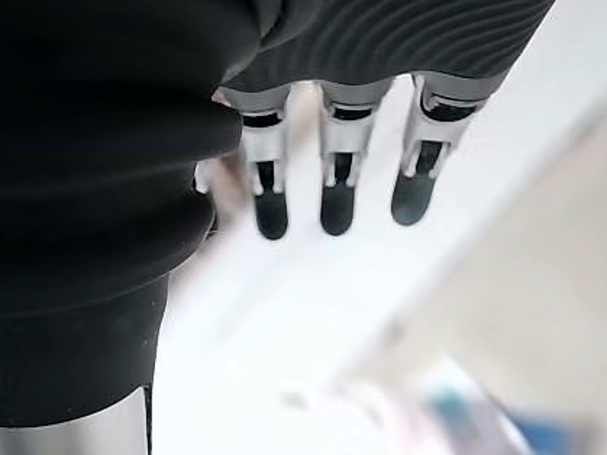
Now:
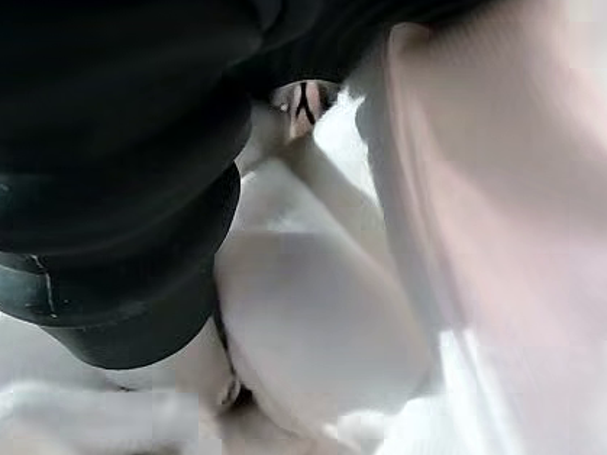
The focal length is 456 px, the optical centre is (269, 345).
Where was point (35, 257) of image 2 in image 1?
on the gripper
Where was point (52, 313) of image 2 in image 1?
on the gripper
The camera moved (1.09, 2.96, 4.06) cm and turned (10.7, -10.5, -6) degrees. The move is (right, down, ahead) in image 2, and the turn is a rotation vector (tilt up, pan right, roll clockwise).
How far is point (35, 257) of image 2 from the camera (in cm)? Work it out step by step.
Same point in image 1: it moves with the camera, so can't triangulate
Depth ≈ 5.0 cm
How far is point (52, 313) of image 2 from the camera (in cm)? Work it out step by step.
Same point in image 1: it moves with the camera, so can't triangulate
Depth ≈ 5.3 cm
